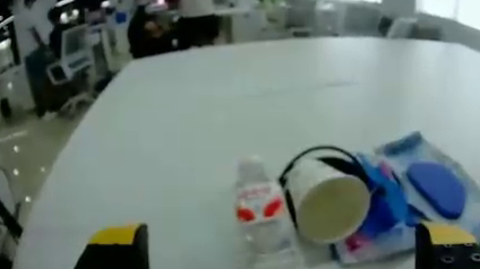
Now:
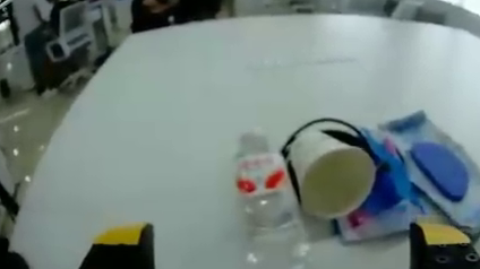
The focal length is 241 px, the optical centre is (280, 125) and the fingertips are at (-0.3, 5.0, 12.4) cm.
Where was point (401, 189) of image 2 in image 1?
[397, 212]
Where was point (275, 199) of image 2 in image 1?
[274, 227]
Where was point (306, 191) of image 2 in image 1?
[302, 219]
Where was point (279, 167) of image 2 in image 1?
[276, 196]
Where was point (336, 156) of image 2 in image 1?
[332, 184]
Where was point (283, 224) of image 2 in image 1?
[282, 250]
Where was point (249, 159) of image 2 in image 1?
[248, 189]
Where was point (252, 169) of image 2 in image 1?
[251, 198]
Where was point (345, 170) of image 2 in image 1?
[340, 197]
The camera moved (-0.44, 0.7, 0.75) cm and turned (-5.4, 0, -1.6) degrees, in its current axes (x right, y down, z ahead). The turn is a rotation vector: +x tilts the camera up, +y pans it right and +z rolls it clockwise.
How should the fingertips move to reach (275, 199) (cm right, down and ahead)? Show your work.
In image 1: (274, 227)
Lens distortion: small
Corrected for the turn = (274, 227) rotated by (5.4, 0, 1.6) degrees = (272, 201)
Shift in x = 272 - 275 = -3 px, too small to triangulate
Depth by eye ≈ 19.2 cm
Right of the camera ≈ -0.4 cm
Down from the camera ≈ 6.1 cm
From the fingertips = (right, down, depth) - fingertips = (-0.4, 6.1, 19.2) - (-0.3, 5.0, 12.4) = (-0.1, 1.1, 6.8) cm
Between the fingers? no
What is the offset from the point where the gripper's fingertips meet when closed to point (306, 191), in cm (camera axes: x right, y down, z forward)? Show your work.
In image 1: (302, 219)
Lens distortion: small
Corrected for the turn = (302, 219) rotated by (5.4, 0, 1.6) degrees = (299, 194)
Shift in x = 299 - 306 = -7 px, too small to triangulate
Depth by eye ≈ 19.5 cm
Right of the camera ≈ 2.2 cm
Down from the camera ≈ 5.6 cm
From the fingertips = (right, down, depth) - fingertips = (2.2, 5.6, 19.5) - (-0.3, 5.0, 12.4) = (2.5, 0.6, 7.1) cm
Between the fingers? no
